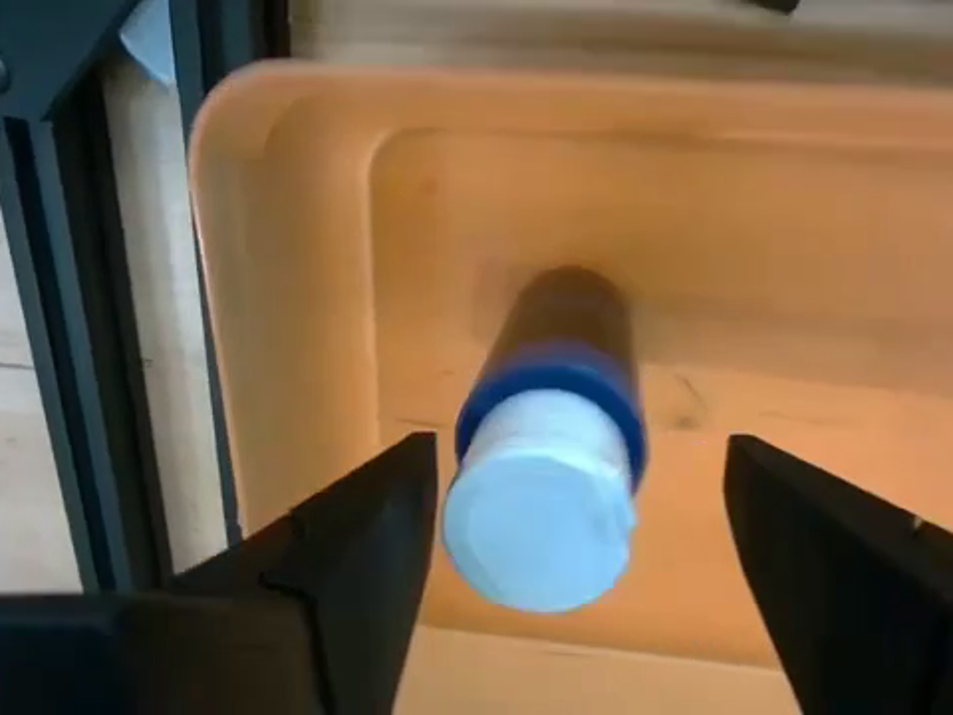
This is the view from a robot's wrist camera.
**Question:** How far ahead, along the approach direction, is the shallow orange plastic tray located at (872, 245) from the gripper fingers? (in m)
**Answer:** ~0.067 m

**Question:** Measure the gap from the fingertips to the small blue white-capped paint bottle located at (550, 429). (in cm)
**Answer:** ~2.2 cm

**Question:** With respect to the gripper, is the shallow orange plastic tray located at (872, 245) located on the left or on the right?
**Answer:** Right

